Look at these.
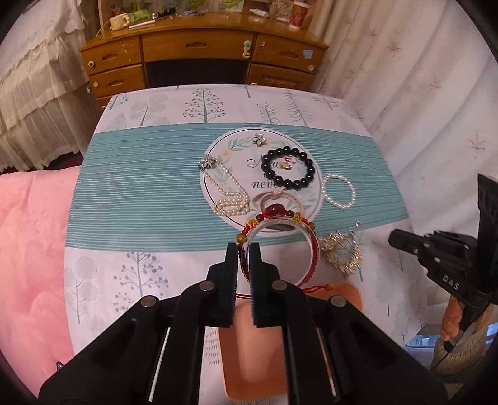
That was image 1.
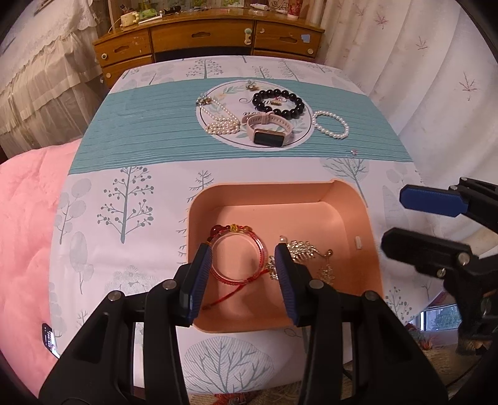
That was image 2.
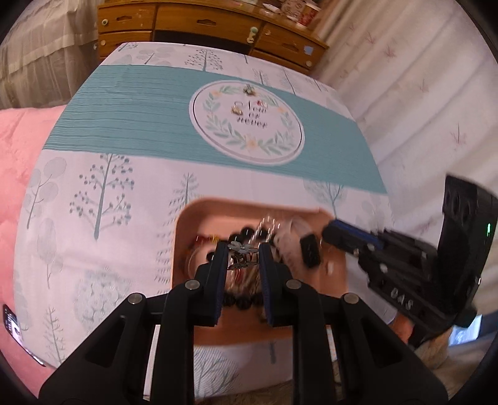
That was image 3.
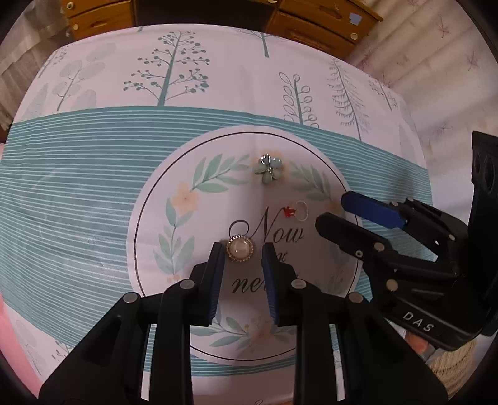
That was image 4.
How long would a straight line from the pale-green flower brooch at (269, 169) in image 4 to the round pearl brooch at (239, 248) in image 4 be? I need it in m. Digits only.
0.065
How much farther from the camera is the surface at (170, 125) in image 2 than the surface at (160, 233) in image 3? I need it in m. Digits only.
0.092
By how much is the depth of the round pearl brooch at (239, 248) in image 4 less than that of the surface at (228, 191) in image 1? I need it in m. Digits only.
0.148
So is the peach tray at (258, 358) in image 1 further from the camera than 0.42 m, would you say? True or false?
false
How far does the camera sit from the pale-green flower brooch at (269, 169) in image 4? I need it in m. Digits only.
0.150
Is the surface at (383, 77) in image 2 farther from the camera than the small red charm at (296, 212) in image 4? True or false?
true
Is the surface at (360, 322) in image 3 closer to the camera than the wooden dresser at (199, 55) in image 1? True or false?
true
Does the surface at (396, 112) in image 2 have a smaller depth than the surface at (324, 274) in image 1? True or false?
false
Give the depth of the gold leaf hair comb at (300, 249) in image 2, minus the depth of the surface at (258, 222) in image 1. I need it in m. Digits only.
0.056
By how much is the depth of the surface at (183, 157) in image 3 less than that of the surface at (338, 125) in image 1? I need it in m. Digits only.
0.182
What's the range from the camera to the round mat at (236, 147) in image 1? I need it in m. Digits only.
0.323
